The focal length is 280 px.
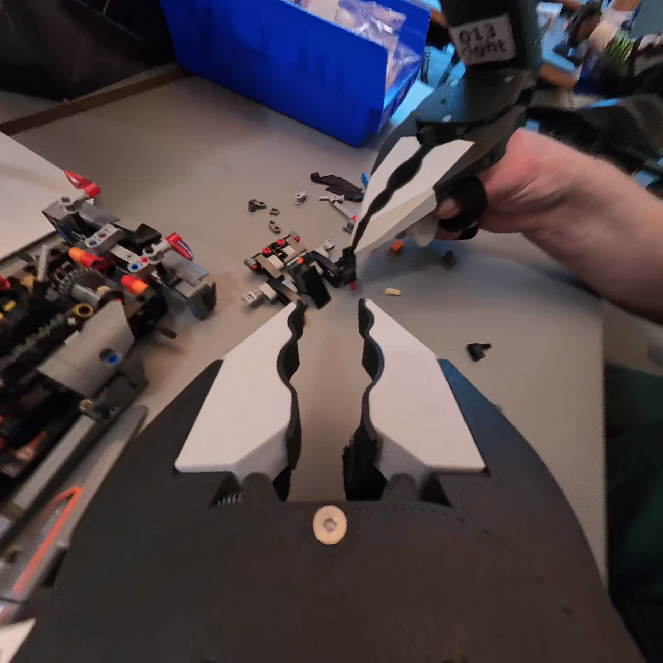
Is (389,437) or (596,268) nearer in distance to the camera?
(389,437)

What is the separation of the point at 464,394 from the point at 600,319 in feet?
1.117

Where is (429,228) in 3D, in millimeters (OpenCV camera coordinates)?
(79, -82, 222)

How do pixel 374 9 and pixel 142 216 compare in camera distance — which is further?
pixel 374 9

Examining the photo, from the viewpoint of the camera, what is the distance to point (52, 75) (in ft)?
0.894

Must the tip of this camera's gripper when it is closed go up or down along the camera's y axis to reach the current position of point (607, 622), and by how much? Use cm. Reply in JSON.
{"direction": "down", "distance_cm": 5.9}

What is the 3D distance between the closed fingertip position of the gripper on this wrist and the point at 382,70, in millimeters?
292

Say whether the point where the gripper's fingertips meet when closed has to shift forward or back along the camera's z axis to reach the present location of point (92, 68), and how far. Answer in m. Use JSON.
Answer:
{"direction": "forward", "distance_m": 0.146}

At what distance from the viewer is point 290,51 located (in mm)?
306

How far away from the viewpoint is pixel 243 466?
63 millimetres

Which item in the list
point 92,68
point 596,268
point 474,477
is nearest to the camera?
point 474,477

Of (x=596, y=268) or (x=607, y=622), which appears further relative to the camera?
(x=596, y=268)

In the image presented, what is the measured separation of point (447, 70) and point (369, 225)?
6.934ft

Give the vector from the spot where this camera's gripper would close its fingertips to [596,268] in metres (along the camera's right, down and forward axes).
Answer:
(0.264, -0.048, 0.125)

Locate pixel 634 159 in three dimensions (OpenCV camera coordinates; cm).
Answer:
(42.4, -24.2, 39.0)

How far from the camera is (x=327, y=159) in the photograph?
342 mm

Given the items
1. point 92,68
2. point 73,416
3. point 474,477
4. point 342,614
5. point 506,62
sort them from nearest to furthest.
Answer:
point 342,614, point 474,477, point 73,416, point 506,62, point 92,68

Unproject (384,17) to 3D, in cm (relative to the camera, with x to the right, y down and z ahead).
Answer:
(7.3, -43.1, 38.2)

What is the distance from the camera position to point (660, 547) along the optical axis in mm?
179

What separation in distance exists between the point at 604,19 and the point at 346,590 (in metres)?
2.130

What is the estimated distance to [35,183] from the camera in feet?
0.755

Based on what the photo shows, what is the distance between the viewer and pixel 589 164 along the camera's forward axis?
0.707 ft

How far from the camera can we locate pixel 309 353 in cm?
21.4

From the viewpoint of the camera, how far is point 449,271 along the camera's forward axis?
0.953ft

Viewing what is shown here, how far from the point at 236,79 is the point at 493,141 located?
0.350 metres

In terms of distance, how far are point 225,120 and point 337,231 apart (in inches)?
8.23

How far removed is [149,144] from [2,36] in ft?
0.423
